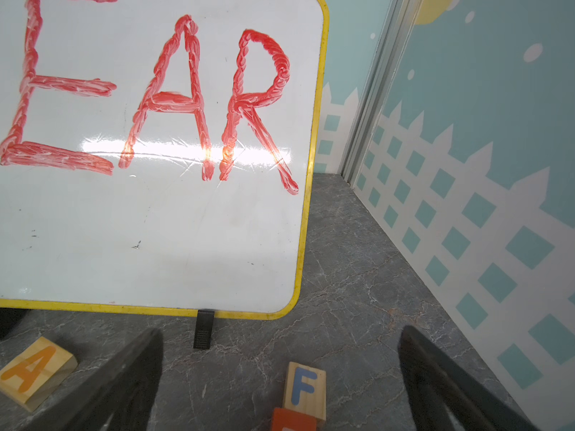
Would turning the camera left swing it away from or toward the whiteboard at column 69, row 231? toward
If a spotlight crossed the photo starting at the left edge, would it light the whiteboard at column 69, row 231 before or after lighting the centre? before
